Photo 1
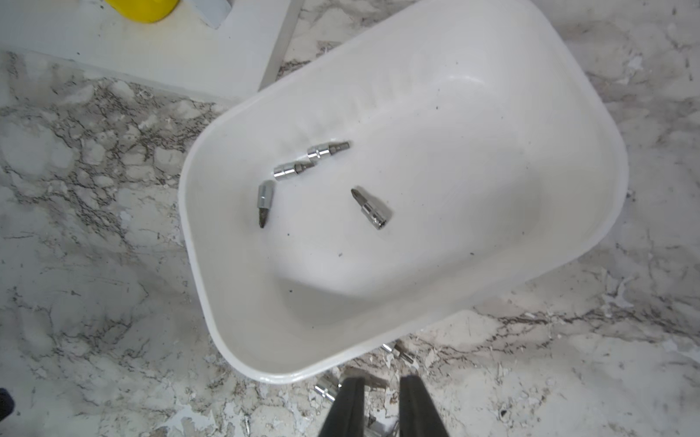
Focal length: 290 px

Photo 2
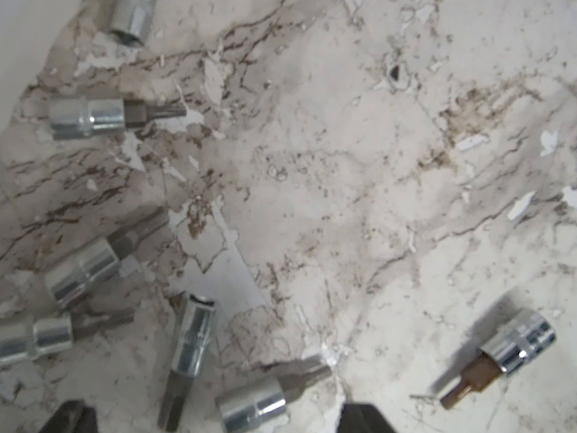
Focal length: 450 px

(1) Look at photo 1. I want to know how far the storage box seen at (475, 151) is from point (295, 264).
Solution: About 16.2 cm
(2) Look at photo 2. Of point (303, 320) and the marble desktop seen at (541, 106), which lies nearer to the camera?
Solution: Point (303, 320)
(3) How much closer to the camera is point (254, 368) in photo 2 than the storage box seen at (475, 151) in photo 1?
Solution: 8.3 cm
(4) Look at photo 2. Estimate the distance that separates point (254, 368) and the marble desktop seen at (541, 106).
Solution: About 12.1 cm
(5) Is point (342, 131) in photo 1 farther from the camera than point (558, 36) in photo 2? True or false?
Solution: True
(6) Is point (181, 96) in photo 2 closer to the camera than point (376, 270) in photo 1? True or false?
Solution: True
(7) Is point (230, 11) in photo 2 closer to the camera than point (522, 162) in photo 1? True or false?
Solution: True
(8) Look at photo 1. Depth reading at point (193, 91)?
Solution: About 28.4 cm
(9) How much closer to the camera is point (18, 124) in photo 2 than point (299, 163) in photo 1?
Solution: 14.3 cm
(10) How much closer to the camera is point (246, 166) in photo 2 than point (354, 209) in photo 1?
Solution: 10.6 cm
